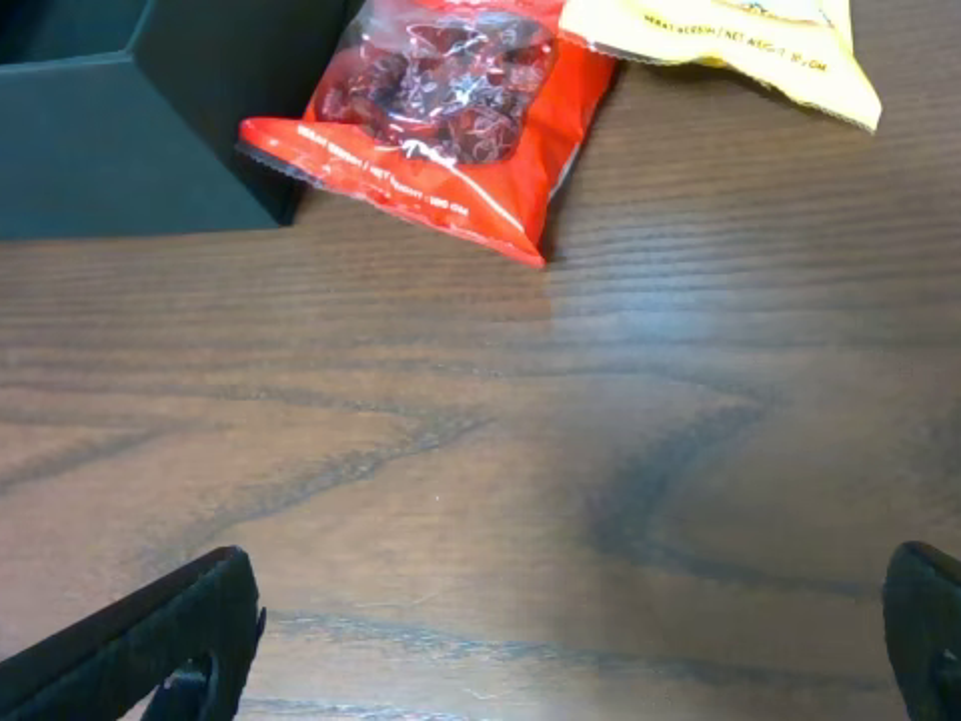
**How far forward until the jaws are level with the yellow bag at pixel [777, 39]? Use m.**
0.162 meters

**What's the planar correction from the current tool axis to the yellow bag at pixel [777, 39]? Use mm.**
69 millimeters to the right, then 78 millimeters up

